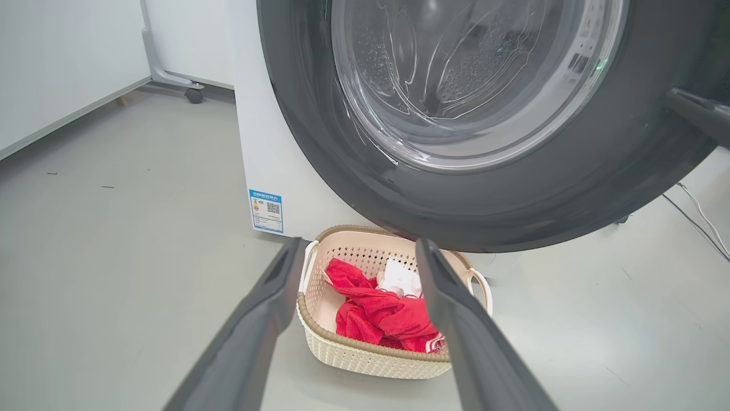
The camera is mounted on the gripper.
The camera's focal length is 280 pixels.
Prompt: Tell me: pixel column 188, row 265 or pixel column 163, row 15, which is nearer the camera?
Response: Pixel column 188, row 265.

Prompt: Which is further into the scene, pixel column 182, row 308 or pixel column 140, row 375?
Response: Pixel column 182, row 308.

Prompt: How much distance separates the camera from pixel column 138, row 346?
Response: 0.373 m.

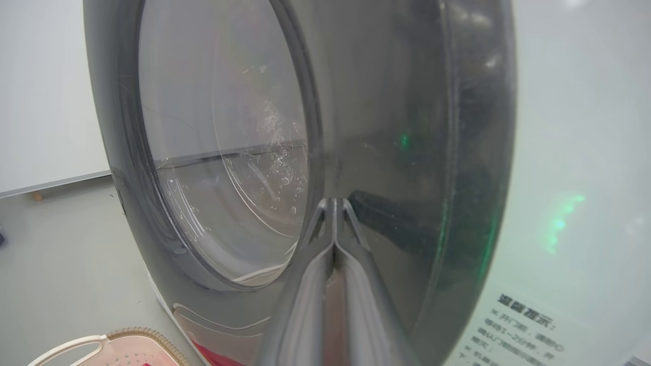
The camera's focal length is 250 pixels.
Prompt: Tell me: pixel column 108, row 298 or pixel column 61, row 211, which is nearer the camera?
Response: Pixel column 108, row 298.

Prompt: How much distance separates the camera from pixel column 55, row 238?
Response: 0.735 m.

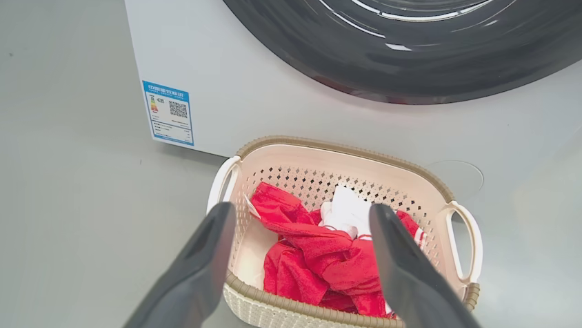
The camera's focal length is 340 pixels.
Prompt: How much distance separates the camera from pixel column 122, row 280?
Response: 0.384 m.

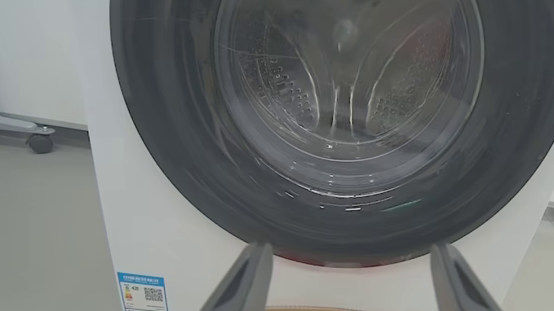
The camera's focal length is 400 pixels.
Prompt: How much distance separates the camera from pixel column 228, row 68?
Response: 0.493 m.

